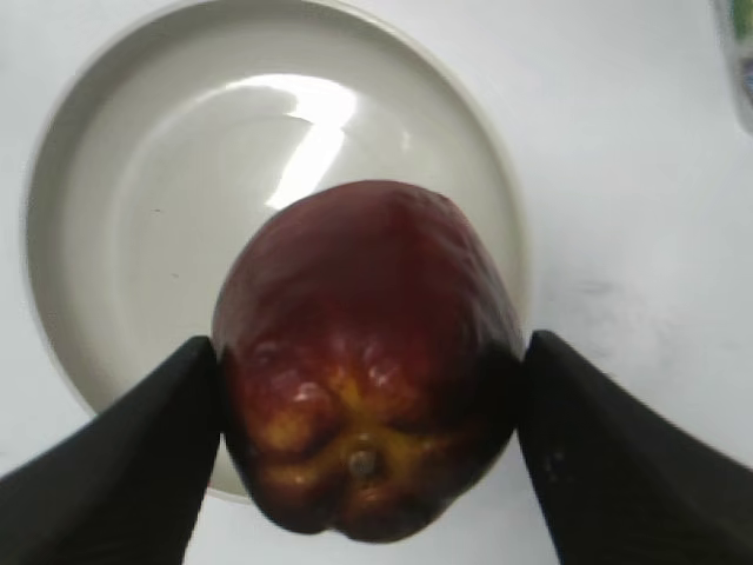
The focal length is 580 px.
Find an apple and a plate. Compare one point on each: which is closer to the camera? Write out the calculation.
Apple: pixel (367, 354), depth ≈ 9.2 cm
Plate: pixel (107, 200), depth ≈ 23.4 cm
Compare the depths: 9.2 < 23.4
Closer: apple
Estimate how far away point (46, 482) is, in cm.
7.2
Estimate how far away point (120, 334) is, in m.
0.239
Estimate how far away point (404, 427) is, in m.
0.092
